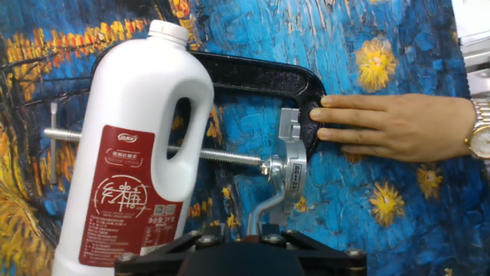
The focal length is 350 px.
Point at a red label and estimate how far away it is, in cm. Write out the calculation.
Location: (132, 221)
Edges: (91, 193), (181, 210)
Apparent size = √((181 − 91)² + (210 − 193)²) = 92 px
Physical size ≈ 8.9 cm
Depth = focal length × physical size ÷ apparent size = 350 × 8.9 ÷ 92 = 33.9 cm
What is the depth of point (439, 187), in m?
0.476
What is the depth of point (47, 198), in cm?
42.1
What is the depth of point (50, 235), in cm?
42.6
